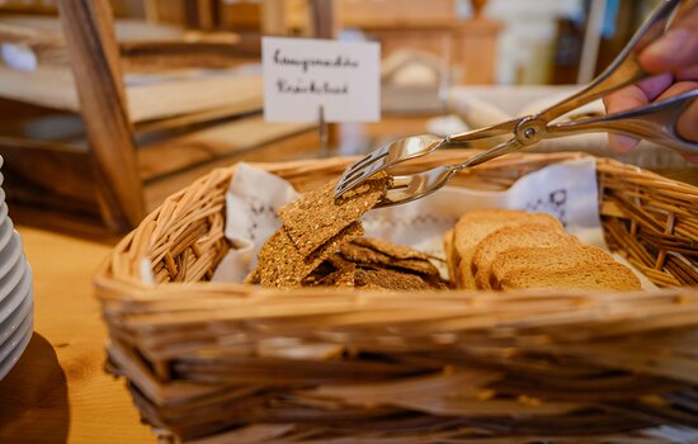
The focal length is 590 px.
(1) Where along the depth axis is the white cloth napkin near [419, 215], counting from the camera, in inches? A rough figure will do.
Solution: About 20 inches
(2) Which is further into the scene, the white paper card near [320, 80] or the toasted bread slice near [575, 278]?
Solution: The white paper card
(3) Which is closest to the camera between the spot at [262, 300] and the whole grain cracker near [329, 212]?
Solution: The spot at [262, 300]
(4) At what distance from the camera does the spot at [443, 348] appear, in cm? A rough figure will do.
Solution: About 27 centimetres
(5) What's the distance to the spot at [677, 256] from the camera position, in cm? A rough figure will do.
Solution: About 43 centimetres
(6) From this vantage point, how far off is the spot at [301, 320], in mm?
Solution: About 266 millimetres
